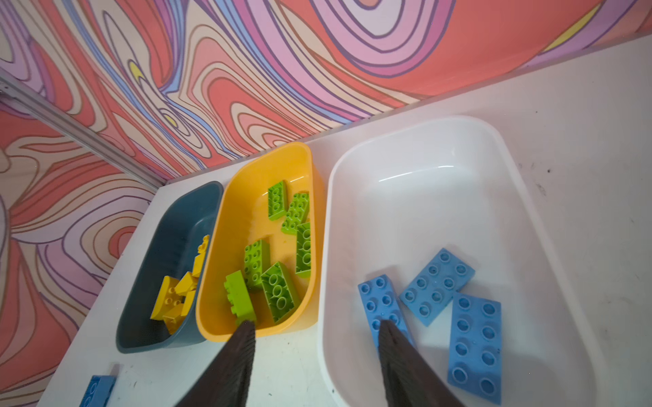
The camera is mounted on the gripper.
In a straight line, how far is the white plastic tub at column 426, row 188 from the fingertips? Give it in metres. Number only.
Answer: 0.234
